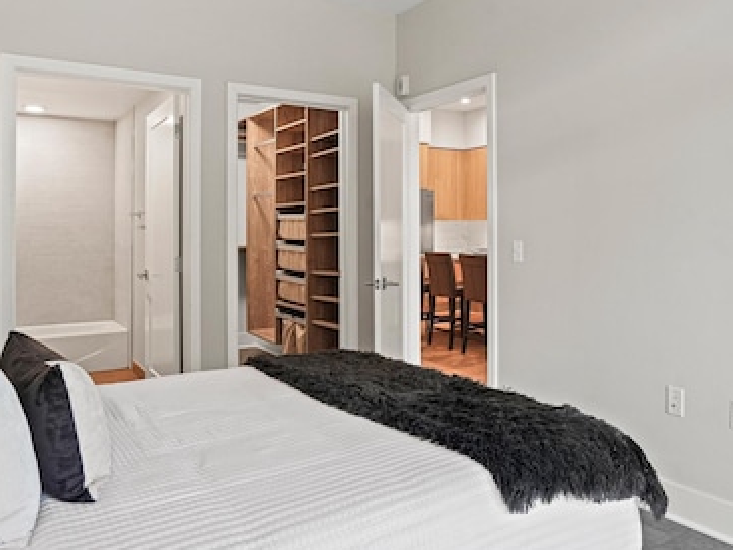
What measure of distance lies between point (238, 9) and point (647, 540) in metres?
3.48

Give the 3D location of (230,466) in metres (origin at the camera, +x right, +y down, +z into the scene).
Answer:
(-0.30, 0.43, 1.49)

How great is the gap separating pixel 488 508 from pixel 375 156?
2.63 meters

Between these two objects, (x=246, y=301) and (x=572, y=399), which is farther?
(x=246, y=301)

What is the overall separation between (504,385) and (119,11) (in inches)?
116

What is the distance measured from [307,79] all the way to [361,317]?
1.59 m

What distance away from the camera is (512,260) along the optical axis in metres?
3.51

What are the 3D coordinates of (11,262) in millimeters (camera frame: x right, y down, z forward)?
(-1725, -69, 3290)

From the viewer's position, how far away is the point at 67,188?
6840 mm

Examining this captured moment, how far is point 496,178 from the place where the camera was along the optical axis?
356 cm

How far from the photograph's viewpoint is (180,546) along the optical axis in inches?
44.8

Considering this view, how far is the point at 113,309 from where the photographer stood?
23.1 ft

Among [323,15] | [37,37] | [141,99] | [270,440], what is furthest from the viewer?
[141,99]

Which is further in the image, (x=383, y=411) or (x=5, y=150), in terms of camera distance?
(x=5, y=150)

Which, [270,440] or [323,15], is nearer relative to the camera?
[270,440]

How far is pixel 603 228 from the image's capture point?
2.96 metres

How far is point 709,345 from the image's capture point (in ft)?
8.35

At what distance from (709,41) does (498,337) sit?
6.16ft

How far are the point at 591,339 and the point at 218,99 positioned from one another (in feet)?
8.15

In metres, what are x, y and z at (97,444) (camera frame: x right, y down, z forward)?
(-0.54, 0.34, 1.38)

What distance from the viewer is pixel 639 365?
9.31ft

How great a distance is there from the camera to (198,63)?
3.69 metres

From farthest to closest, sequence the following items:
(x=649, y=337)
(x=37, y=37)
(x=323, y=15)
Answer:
(x=323, y=15) → (x=37, y=37) → (x=649, y=337)
